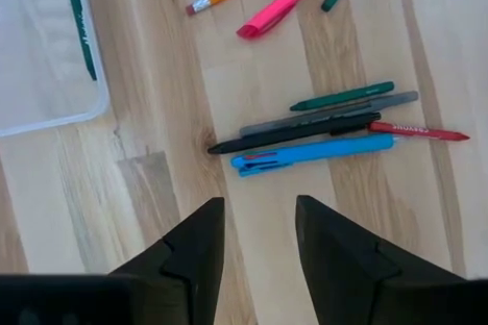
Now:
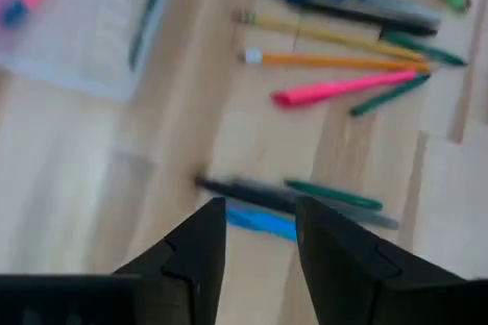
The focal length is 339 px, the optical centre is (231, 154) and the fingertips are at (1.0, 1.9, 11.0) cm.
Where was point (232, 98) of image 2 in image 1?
[201, 55]
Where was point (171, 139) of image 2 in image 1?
[165, 122]
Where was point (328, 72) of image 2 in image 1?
out of view
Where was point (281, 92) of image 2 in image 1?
[245, 24]
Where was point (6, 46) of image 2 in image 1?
out of view
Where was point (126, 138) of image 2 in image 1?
[126, 143]
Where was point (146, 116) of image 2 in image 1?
[133, 114]
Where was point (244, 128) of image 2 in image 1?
[227, 78]
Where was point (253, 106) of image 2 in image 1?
[226, 52]
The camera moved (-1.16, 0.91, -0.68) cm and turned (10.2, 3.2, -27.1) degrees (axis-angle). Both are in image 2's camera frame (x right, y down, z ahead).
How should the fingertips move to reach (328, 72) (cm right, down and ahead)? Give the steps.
Same point in image 1: out of view, so can't triangulate
Depth by eye ~ 30.5 cm
Right of the camera = (x - centre x) * depth / focal length = (328 - 231) * 30.5 / 339 = 8.7 cm
Down from the camera = (y - centre y) * depth / focal length = (72 - 154) * 30.5 / 339 = -7.4 cm
Offset = (right, down, depth) - fingertips = (8.7, -7.4, 30.5) - (1.0, 1.9, 11.0) = (7.7, -9.3, 19.5) cm
Between the fingers? no
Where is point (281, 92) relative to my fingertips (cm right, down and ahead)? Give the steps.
Same point in image 1: (245, 24)
Lens distortion: small, but the shift is too small to rely on once the turn is undone
Depth by eye ~ 29.1 cm
Right of the camera = (x - centre x) * depth / focal length = (281 - 231) * 29.1 / 339 = 4.3 cm
Down from the camera = (y - centre y) * depth / focal length = (92 - 154) * 29.1 / 339 = -5.3 cm
Offset = (right, down, depth) - fingertips = (4.3, -5.3, 29.1) - (1.0, 1.9, 11.0) = (3.3, -7.2, 18.1) cm
Between the fingers? no
